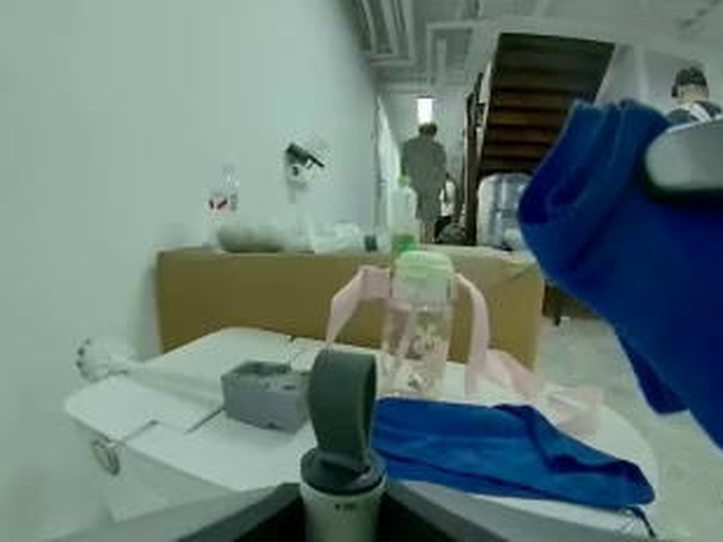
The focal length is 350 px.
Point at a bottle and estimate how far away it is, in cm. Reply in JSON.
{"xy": [423, 294], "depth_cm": 38.3}
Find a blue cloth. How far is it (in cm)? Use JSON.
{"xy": [651, 252], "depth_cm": 10.4}
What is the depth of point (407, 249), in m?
0.833
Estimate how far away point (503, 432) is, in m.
0.350
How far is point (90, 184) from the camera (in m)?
0.575
